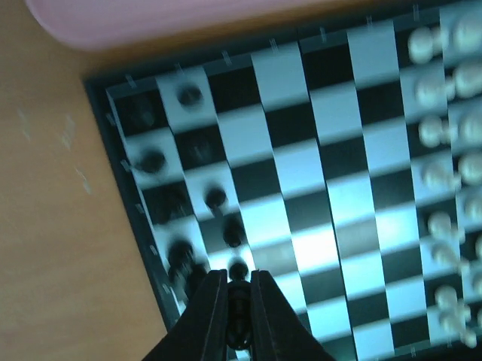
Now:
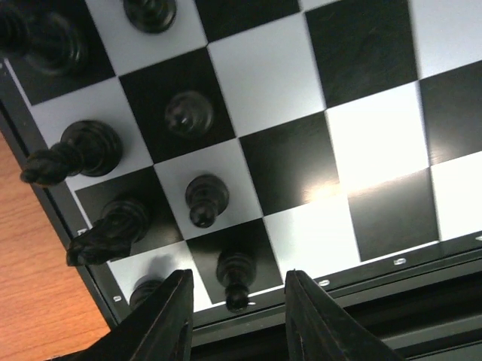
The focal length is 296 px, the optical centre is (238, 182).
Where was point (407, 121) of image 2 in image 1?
[341, 312]
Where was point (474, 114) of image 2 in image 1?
[370, 310]
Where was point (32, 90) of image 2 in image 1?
[180, 297]
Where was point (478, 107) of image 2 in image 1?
[371, 307]
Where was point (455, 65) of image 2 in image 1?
[361, 292]
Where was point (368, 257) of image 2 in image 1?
out of view
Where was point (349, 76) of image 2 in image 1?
[317, 295]
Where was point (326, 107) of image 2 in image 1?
[307, 306]
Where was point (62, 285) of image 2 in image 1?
out of view
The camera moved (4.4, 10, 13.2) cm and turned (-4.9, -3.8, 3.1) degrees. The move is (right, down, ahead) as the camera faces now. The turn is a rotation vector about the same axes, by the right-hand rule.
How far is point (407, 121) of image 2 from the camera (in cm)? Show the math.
Same point in image 1: (341, 312)
Lens distortion: small
Corrected for the turn = (341, 312) rotated by (4.9, 3.8, -3.1) degrees = (366, 280)
Parallax in y = 280 − 121 = 159 px
Pixels from centre = 280 − 182 = 98 px
Depth = (focal length × move down − pixels from centre × move ahead) ÷ parallax = (296 × 10 − 98 × 13.2) ÷ 159 = (2960 − 1293.6) ÷ 159 = 1666.4 ÷ 159 = 10.5 cm
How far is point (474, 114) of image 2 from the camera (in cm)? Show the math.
Same point in image 1: (370, 310)
Lens distortion: small
Corrected for the turn = (370, 310) rotated by (4.9, 3.8, -3.1) degrees = (396, 277)
Parallax in y = 277 − 114 = 163 px
Pixels from centre = 277 − 182 = 95 px
Depth = (focal length × move down − pixels from centre × move ahead) ÷ parallax = (296 × 10 − 95 × 13.2) ÷ 163 = (2960 − 1254) ÷ 163 = 1706 ÷ 163 = 10.5 cm
